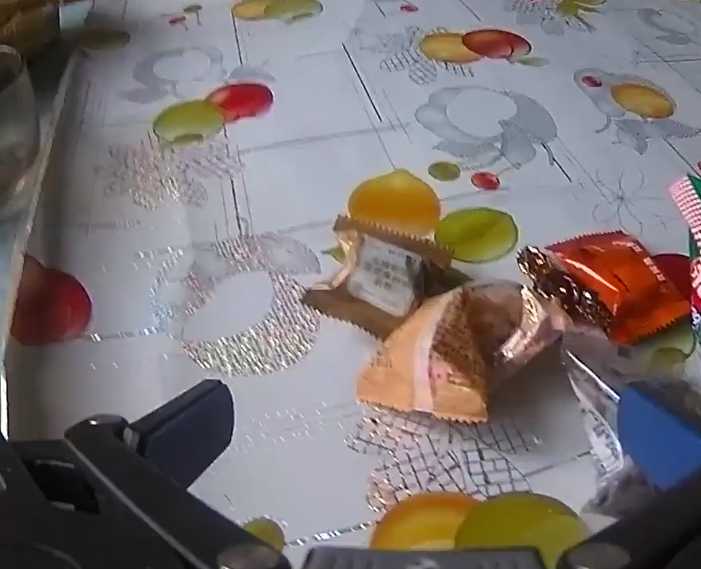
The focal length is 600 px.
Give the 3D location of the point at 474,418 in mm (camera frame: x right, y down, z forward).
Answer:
(45, 50, 214)

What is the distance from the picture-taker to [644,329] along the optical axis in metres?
0.262

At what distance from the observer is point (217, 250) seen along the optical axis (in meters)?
0.322

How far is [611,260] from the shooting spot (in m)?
0.278

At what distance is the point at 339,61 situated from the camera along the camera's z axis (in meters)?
0.452

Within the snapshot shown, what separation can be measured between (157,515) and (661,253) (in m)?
0.315

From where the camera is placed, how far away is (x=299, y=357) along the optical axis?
27.7cm

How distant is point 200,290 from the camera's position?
305 millimetres

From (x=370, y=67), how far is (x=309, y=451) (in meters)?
0.314

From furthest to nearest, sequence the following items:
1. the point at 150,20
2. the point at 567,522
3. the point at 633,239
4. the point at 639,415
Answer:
1. the point at 150,20
2. the point at 633,239
3. the point at 567,522
4. the point at 639,415

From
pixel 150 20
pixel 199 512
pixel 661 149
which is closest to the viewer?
pixel 199 512

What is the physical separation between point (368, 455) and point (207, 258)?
143 millimetres

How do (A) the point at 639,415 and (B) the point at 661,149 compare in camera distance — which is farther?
(B) the point at 661,149

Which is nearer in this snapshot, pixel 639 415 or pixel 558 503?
pixel 639 415

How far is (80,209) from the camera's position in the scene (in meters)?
0.337

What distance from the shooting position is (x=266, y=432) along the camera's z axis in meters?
0.251

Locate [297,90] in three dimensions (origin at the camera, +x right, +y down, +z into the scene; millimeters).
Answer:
(-41, -143, 426)

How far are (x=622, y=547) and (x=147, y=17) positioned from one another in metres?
0.603

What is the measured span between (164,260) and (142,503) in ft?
0.848

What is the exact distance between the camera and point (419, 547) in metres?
0.215

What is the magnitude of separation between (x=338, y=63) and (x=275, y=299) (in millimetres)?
237

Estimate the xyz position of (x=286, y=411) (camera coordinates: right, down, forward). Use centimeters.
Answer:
(-2.9, 5.6, 25.7)

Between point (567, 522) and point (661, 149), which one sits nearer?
point (567, 522)
